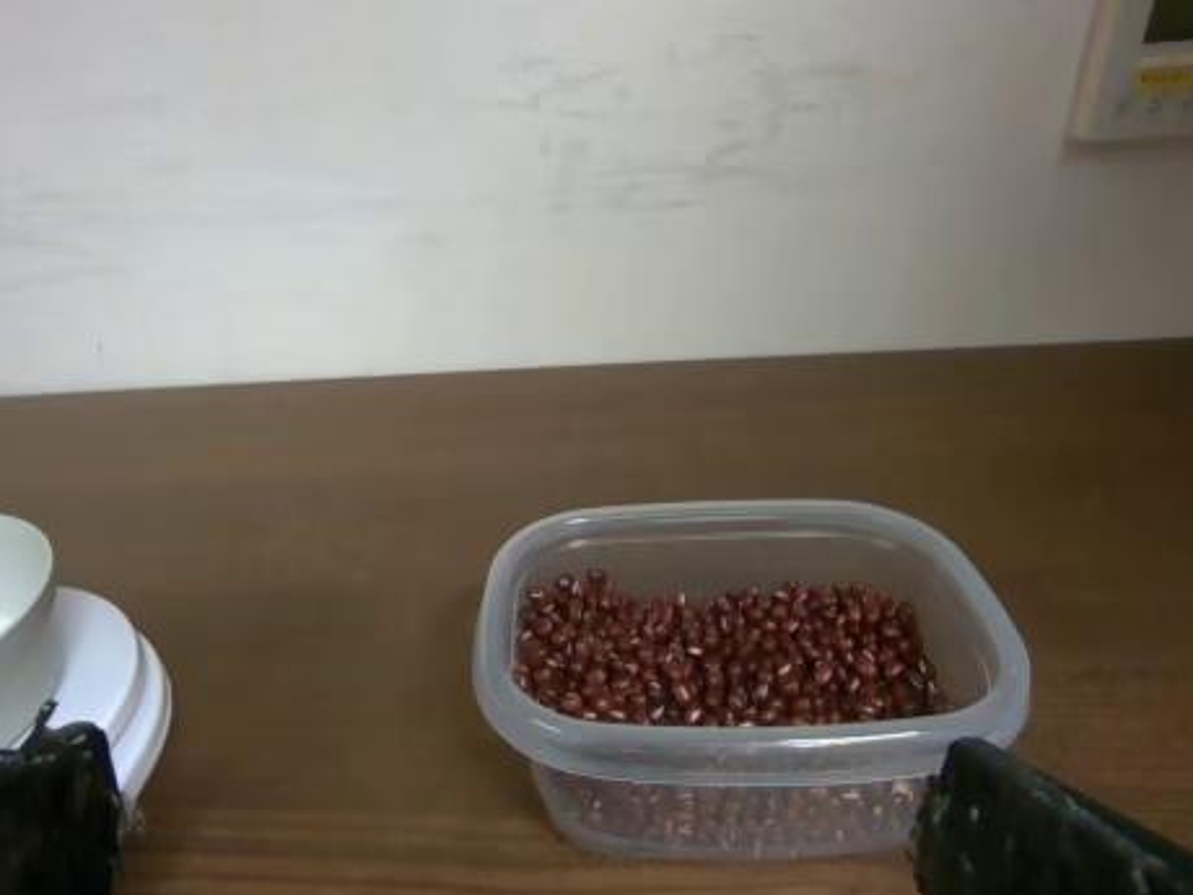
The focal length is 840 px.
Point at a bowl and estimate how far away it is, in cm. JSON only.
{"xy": [675, 792], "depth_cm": 23.9}
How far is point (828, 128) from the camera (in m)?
0.545
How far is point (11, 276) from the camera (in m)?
0.608
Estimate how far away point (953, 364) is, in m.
0.591
